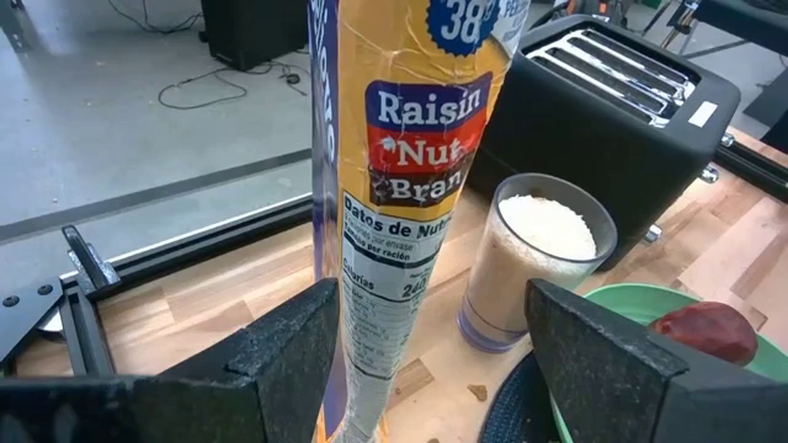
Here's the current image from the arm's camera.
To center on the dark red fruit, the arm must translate right.
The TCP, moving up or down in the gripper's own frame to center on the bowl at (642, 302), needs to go 5.8 inches down.
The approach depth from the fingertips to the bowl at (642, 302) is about 9.5 inches.
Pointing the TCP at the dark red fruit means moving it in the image down.
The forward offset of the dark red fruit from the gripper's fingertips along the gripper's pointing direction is 7.2 inches.
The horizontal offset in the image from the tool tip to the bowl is 9.0 inches to the right.
